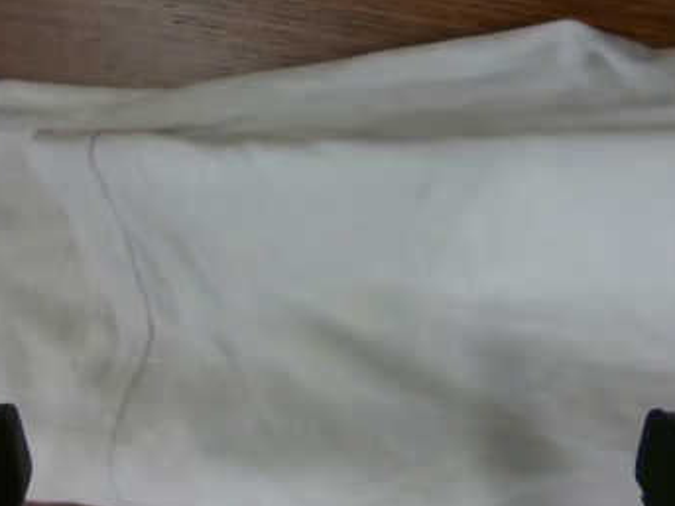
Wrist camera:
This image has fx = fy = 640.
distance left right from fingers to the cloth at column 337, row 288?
0.3cm left

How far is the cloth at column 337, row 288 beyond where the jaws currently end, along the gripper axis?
9.7cm

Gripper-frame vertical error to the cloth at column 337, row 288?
3.4cm down

